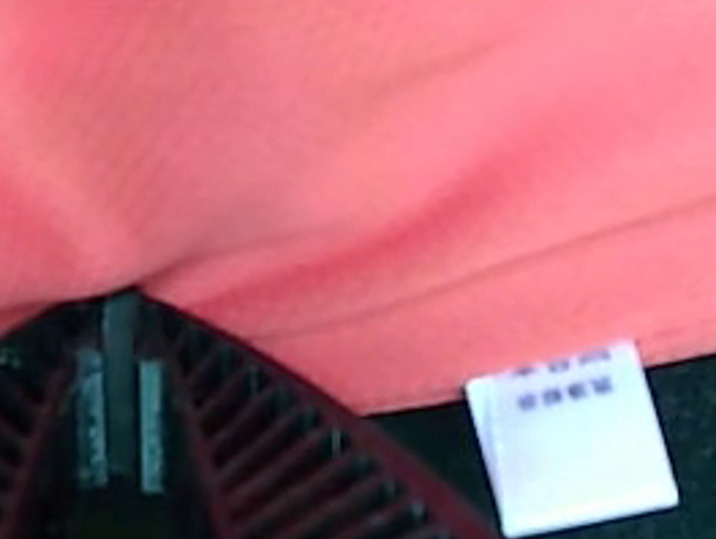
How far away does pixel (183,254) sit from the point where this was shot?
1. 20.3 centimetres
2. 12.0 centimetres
2
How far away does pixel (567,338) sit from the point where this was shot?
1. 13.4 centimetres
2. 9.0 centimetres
1
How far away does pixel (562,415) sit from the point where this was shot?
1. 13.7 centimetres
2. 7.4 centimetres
1
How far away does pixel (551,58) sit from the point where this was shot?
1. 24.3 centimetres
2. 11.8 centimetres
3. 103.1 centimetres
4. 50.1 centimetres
2
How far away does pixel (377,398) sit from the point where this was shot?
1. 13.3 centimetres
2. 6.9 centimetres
1
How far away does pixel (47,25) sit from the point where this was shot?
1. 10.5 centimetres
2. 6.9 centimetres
1
